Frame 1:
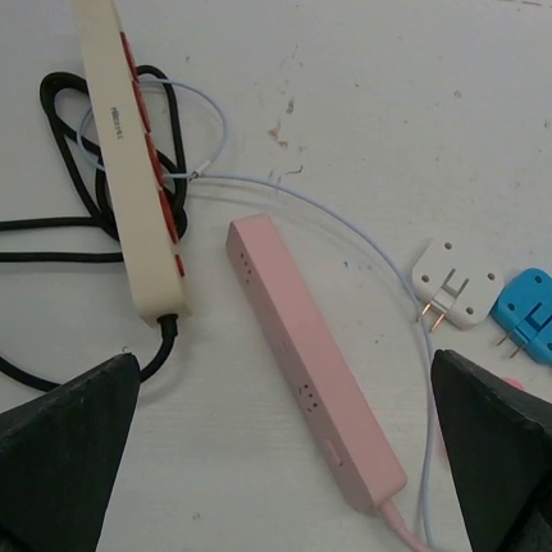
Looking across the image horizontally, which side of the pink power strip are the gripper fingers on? left
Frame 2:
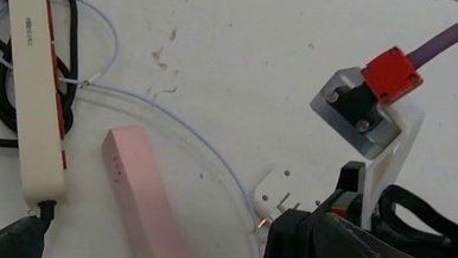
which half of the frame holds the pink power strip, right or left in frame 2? left
